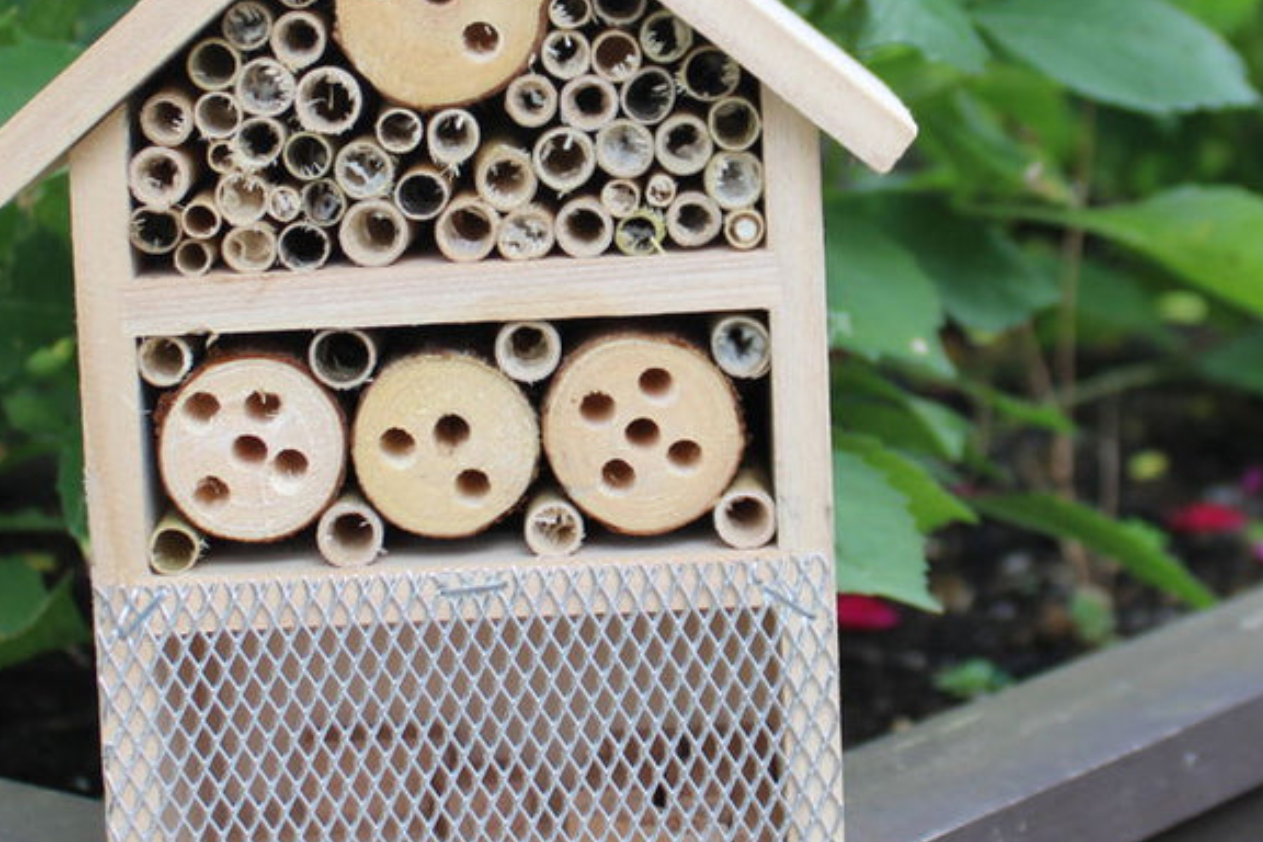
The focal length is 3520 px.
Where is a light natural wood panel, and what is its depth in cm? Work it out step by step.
Pixel: (465, 290)
Endpoints: (117, 310), (821, 272)
Apparent size = √((821 − 117)² + (310 − 272)²) = 705 px
Real size ≈ 14.4 cm
Depth = focal length × real size ÷ apparent size = 3520 × 14.4 ÷ 705 = 71.9 cm
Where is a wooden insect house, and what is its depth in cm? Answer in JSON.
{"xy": [452, 408], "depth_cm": 72.9}
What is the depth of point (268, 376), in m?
0.726
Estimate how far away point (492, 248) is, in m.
0.723
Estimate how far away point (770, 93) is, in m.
0.717
